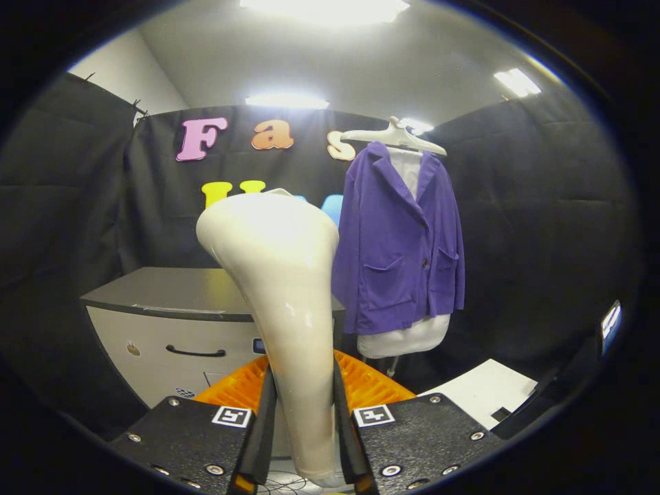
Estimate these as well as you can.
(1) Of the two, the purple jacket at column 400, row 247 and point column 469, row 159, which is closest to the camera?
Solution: purple jacket at column 400, row 247
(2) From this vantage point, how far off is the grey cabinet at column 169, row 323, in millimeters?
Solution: 285
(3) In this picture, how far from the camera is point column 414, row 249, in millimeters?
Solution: 601
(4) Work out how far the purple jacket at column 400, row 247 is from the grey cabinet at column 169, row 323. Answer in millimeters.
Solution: 574
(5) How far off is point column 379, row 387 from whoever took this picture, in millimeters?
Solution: 89
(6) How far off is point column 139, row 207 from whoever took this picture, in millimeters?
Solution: 760
